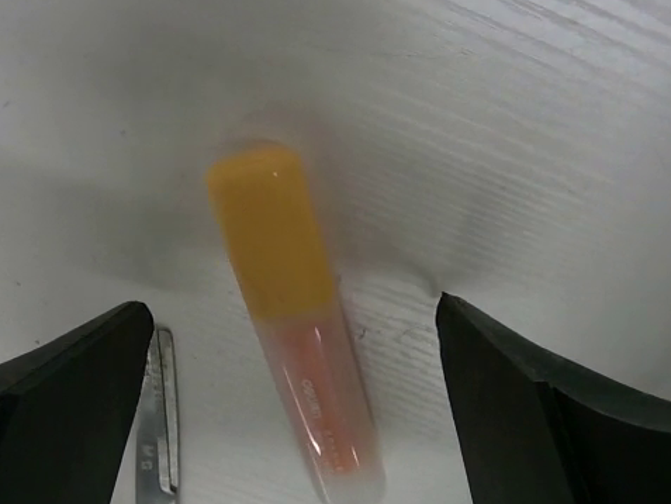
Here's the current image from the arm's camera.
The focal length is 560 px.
Find the depth of the spot at <657, 16>. Use centimetres. Just the number.
Answer:
12.9
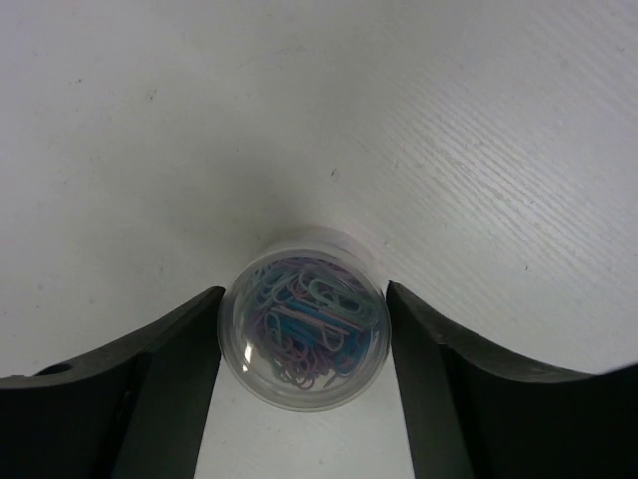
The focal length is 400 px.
Find the depth of the spot at <170, 255>. Use centimetres. Just the number.
Answer:
18.6
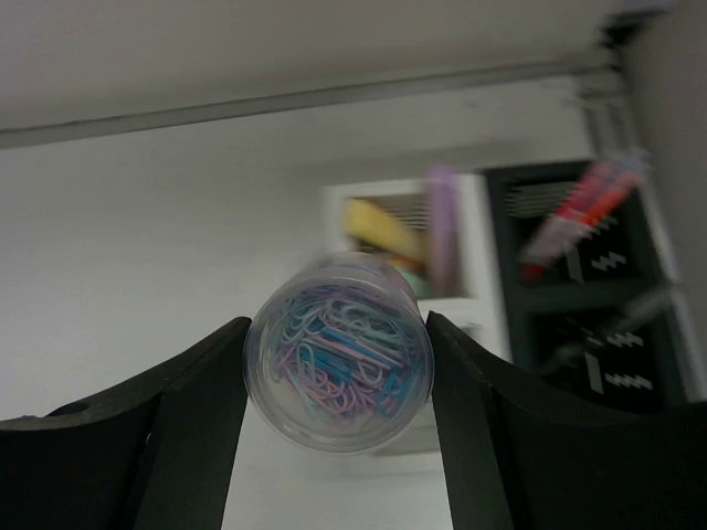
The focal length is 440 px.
Find the depth of the spot at <178, 87>. Use centimetres. Just the number.
Answer:
45.3
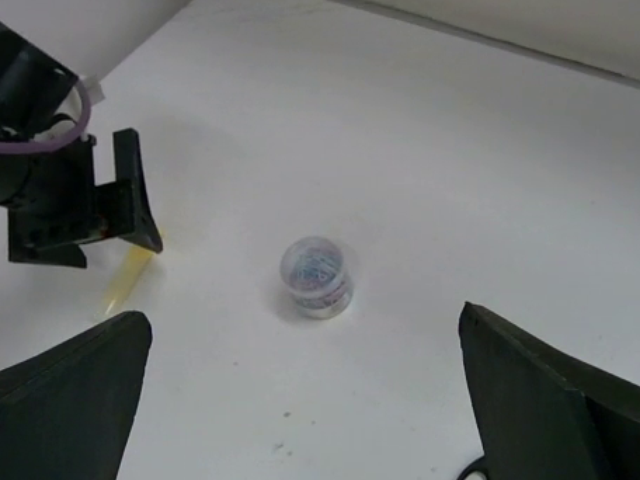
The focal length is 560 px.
Find the depth of the spot at <482, 430>. Use centimetres. Just the number.
Answer:
13.0
